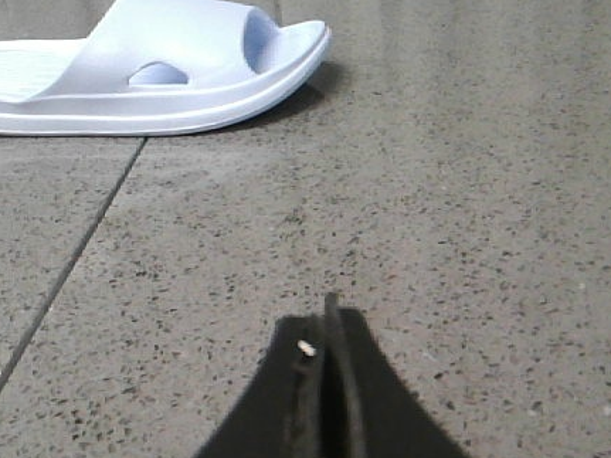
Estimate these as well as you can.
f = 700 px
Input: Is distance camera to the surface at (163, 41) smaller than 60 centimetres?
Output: yes
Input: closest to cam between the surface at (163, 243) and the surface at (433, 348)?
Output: The surface at (433, 348) is the nearer one.
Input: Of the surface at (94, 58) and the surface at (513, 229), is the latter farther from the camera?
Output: no
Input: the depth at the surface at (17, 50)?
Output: It's 42.6 centimetres away.
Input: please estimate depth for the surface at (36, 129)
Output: About 37.7 centimetres from the camera.
